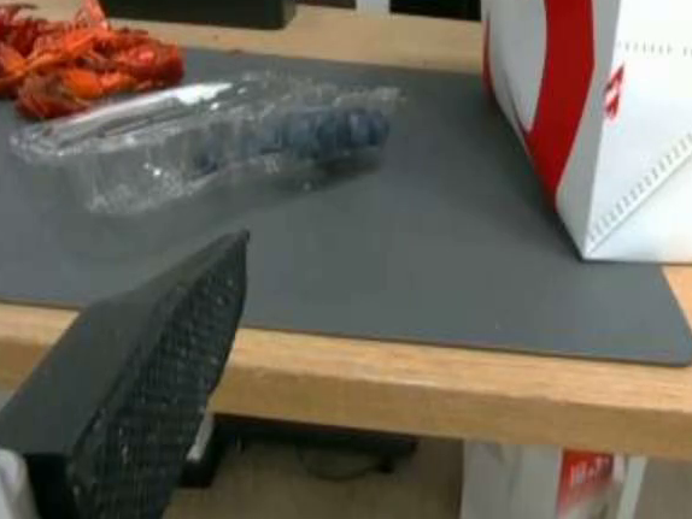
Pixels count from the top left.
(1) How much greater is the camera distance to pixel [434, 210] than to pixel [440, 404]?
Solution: approx. 4.7 inches
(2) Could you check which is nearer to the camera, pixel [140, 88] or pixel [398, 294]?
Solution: pixel [398, 294]
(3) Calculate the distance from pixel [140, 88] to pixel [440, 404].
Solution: approx. 15.6 inches
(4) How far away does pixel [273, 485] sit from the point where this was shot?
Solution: approx. 50.0 inches
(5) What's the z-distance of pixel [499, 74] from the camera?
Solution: approx. 17.5 inches
